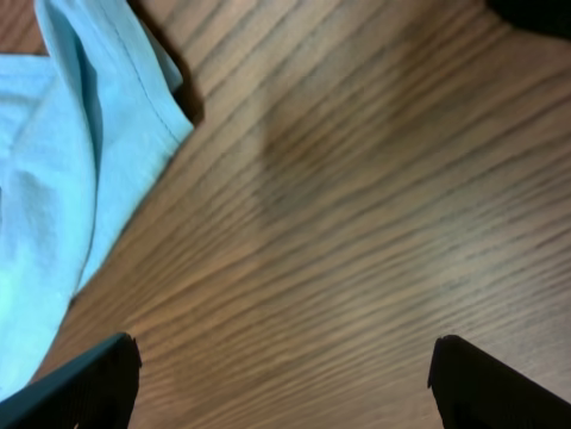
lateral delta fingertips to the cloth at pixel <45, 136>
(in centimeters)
11.0 cm to the left

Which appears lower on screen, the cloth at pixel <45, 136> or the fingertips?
the fingertips

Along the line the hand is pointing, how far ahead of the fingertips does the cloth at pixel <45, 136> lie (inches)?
about 4.0 in

